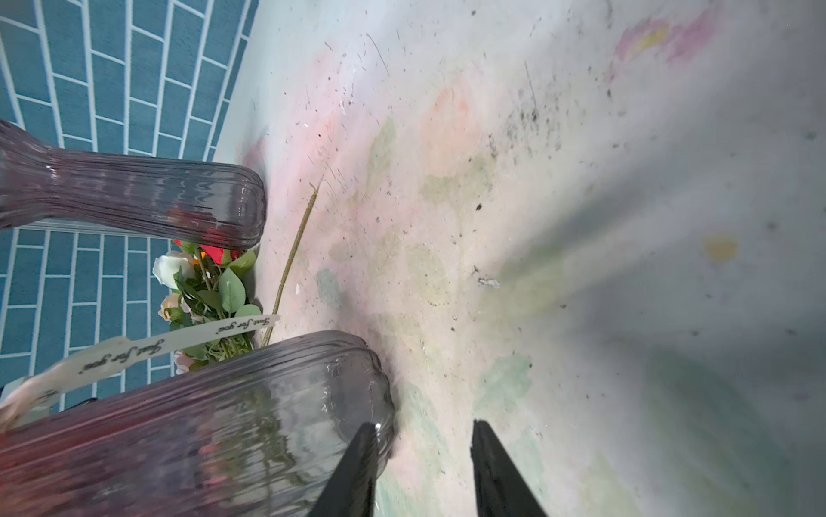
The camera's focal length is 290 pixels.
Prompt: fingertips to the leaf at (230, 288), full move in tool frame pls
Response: left 9.5 inches, down 4.0 inches, forward 10.6 inches

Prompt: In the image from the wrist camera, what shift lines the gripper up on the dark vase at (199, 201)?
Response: left 9.9 inches, up 0.1 inches

